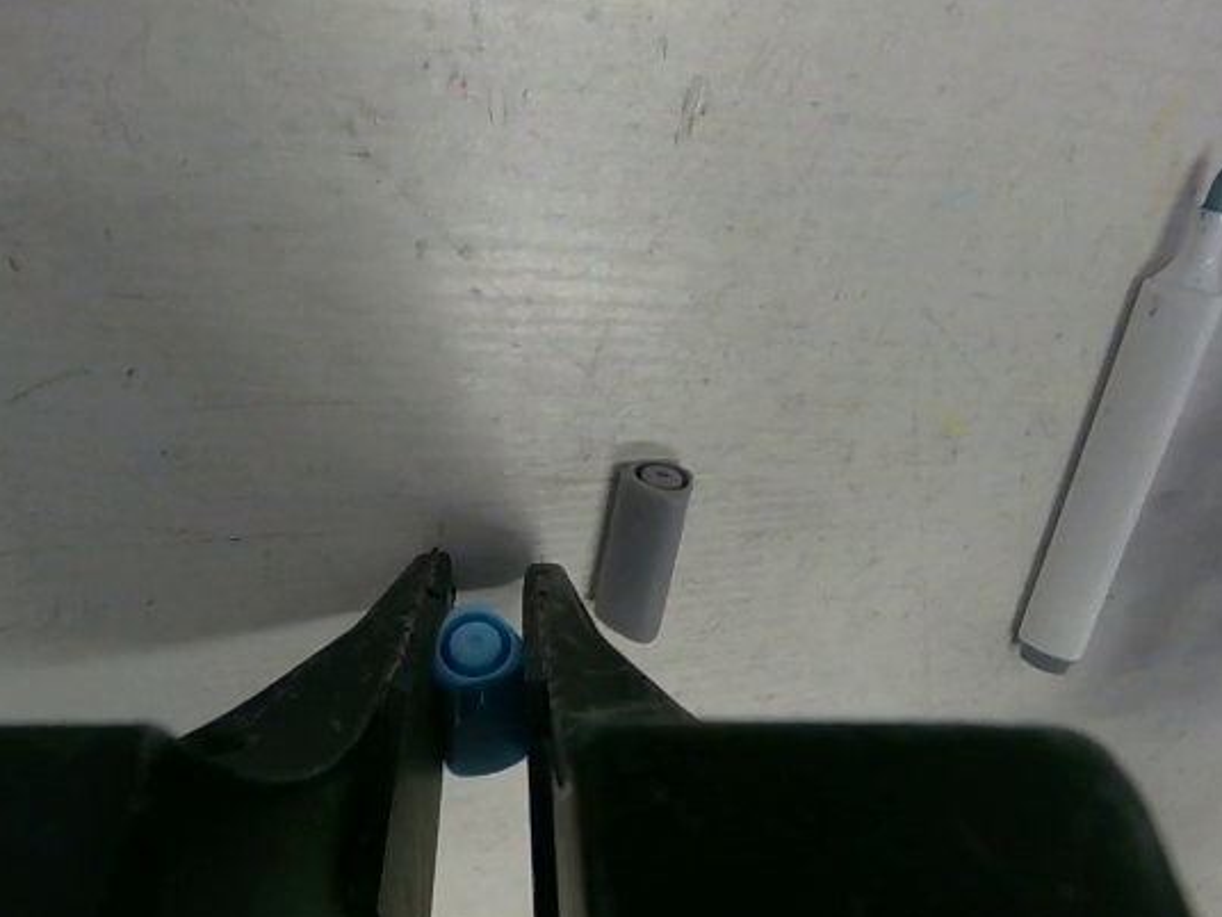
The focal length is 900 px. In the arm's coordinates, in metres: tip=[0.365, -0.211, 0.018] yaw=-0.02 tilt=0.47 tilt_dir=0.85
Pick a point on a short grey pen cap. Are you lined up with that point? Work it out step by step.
Short grey pen cap: at (644, 548)
Where the gripper would land: (484, 567)
Offset right in the image: about 0.025 m
Offset up in the image: about 0.004 m
Image right, in the arm's axes = (cos(yaw), sin(yaw)) = (cos(-0.02), sin(-0.02)) = (1.000, -0.020)
Image up, in the arm's axes = (-sin(yaw), cos(yaw)) = (0.020, 1.000)
Move = offset right * image right + offset up * image up = 0.025 * (1.000, -0.020) + 0.004 * (0.020, 1.000) = (0.025, 0.004) m
Goal = tip + move = (0.365, -0.211) + (0.025, 0.004) = (0.390, -0.207) m
Distance to move = sqrt(0.025^2 + 0.004^2) = 0.025 m
Lined up (within 0.02 m)? 0.025 >= 0.02, so no
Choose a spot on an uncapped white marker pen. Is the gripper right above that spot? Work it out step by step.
Uncapped white marker pen: at (1138, 475)
Where the gripper would land: (484, 567)
Offset right in the image: about 0.128 m
Offset up in the image: about 0.003 m
Image right, in the arm's axes = (cos(yaw), sin(yaw)) = (cos(-0.02), sin(-0.02)) = (1.000, -0.020)
Image up, in the arm's axes = (-sin(yaw), cos(yaw)) = (0.020, 1.000)
Move = offset right * image right + offset up * image up = 0.128 * (1.000, -0.020) + 0.003 * (0.020, 1.000) = (0.128, 0.000) m
Goal = tip + move = (0.365, -0.211) + (0.128, 0.000) = (0.493, -0.211) m
Distance to move = sqrt(0.128^2 + 0.000^2) = 0.128 m
Lined up (within 0.02 m)? 0.128 >= 0.02, so no
